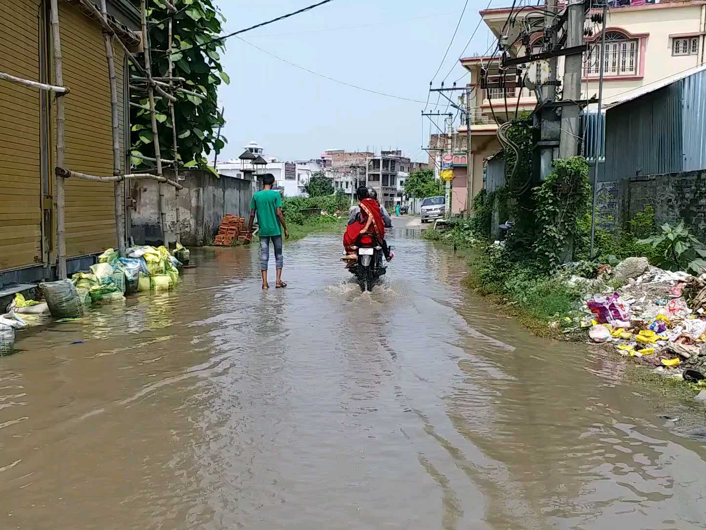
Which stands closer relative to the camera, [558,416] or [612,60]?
[558,416]

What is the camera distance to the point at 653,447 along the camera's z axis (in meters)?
4.49

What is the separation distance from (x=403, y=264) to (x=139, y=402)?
12504 millimetres

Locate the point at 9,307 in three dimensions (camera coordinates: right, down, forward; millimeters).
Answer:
(-3998, 500, 8172)

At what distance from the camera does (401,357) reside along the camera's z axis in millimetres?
6963

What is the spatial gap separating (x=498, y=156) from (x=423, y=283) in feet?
38.6

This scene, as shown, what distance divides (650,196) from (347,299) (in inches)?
217

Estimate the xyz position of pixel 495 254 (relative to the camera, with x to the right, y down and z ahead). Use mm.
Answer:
(2957, -219, 15133)

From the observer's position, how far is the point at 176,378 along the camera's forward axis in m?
5.91

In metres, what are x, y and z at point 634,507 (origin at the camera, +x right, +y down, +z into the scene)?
(1.40, 1.21, 3.66)

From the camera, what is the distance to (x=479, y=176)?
3855cm

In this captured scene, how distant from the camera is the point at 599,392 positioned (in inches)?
227

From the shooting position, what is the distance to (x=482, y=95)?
34.9m

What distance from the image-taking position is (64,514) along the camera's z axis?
3.33 metres

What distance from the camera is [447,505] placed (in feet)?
11.9

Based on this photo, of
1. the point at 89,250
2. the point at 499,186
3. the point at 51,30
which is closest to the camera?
the point at 51,30

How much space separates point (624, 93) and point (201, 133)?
23.0 metres

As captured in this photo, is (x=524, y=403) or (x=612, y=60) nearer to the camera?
(x=524, y=403)

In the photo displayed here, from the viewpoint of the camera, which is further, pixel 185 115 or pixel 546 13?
pixel 185 115

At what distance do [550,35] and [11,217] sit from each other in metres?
9.37

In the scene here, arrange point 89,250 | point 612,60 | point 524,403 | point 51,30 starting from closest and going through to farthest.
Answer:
point 524,403
point 51,30
point 89,250
point 612,60

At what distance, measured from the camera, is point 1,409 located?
16.0ft

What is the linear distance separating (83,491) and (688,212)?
9.67m
